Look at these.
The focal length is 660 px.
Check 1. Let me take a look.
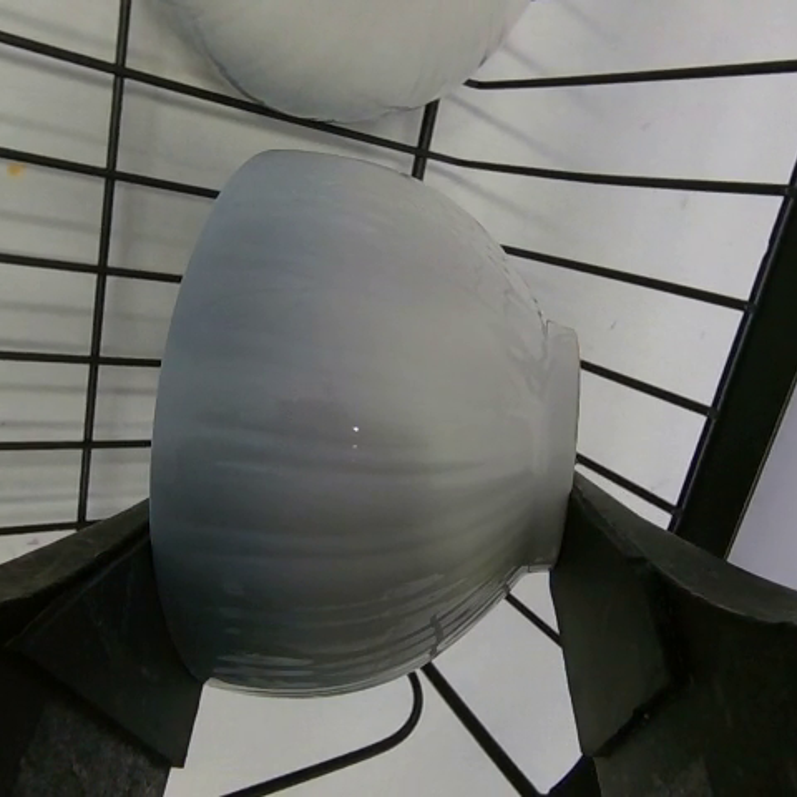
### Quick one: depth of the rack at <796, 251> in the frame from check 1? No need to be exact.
Around 0.14 metres.

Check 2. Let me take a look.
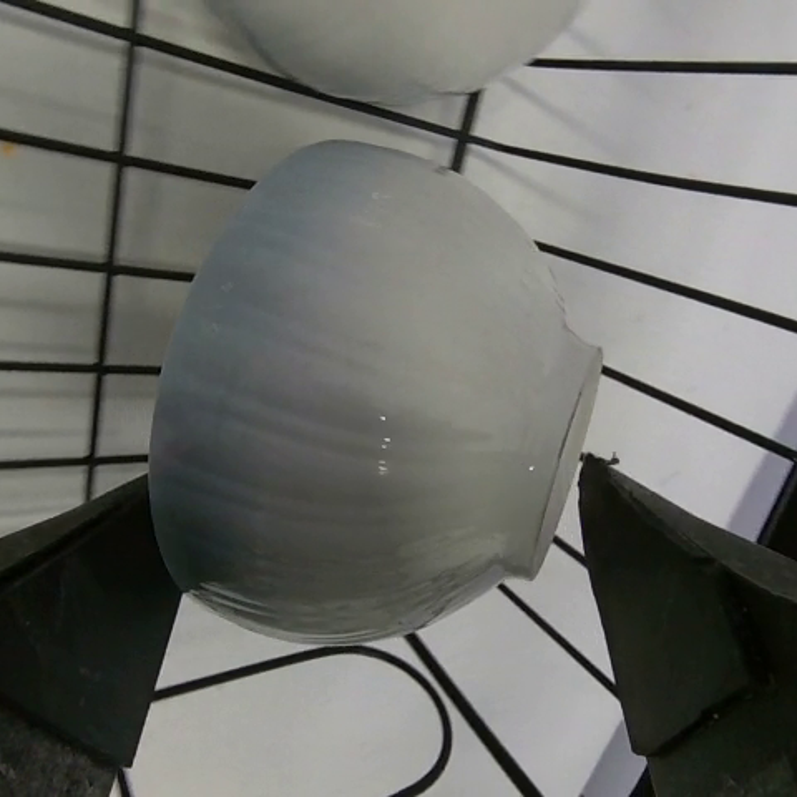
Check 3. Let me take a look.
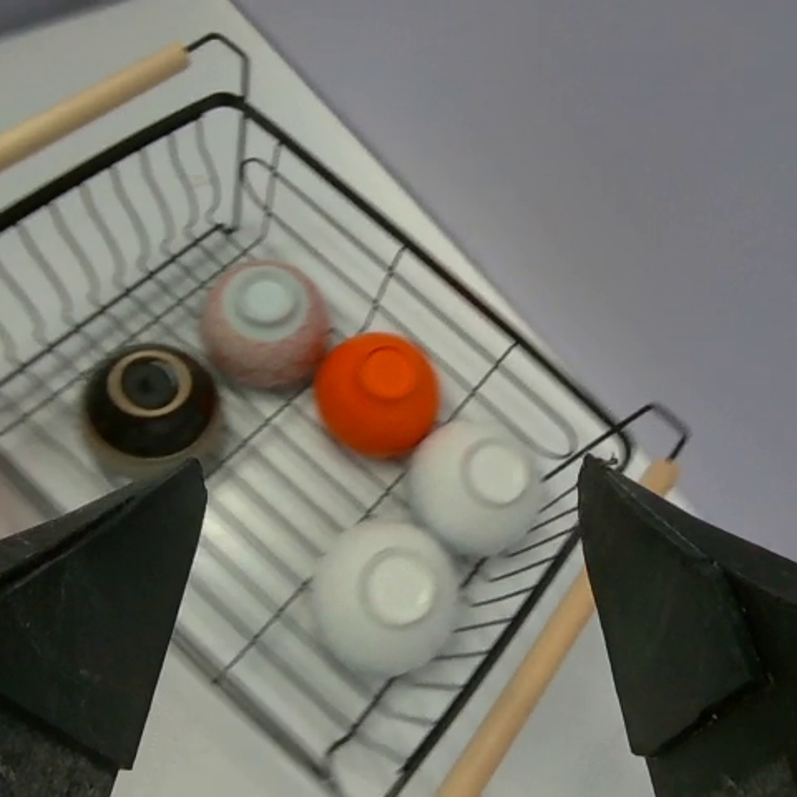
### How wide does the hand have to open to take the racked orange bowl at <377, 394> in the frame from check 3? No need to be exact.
That'd be about 0.11 metres.

